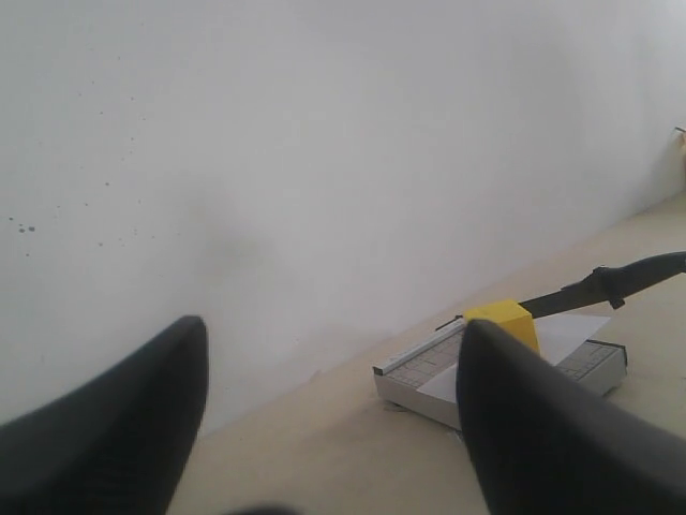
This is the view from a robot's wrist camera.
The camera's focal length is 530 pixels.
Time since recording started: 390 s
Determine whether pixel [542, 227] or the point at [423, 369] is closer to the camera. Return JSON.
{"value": "point at [423, 369]"}
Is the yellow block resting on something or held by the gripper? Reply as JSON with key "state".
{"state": "resting on something"}
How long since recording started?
It has been 390 s since recording started.
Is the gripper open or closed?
The gripper is open.
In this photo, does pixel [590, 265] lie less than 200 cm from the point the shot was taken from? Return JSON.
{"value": true}
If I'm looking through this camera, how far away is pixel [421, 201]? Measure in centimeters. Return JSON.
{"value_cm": 92.5}
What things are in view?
In view are a yellow block, a shallow grey box-like object with white paper on it, a long black object, a pale wall, a tan surface and two dark gripper fingers.
